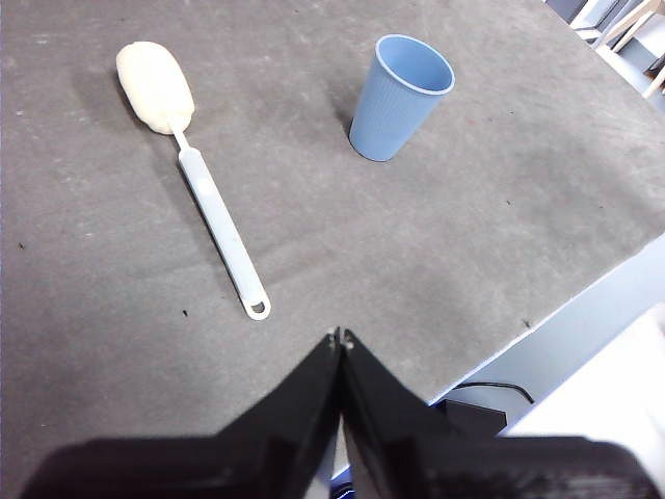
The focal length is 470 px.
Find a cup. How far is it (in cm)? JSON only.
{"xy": [399, 97], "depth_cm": 44.0}
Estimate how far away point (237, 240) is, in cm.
38.6
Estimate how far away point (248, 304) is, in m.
0.371
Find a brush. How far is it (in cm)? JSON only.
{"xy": [209, 198], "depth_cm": 39.5}
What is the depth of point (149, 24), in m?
0.515
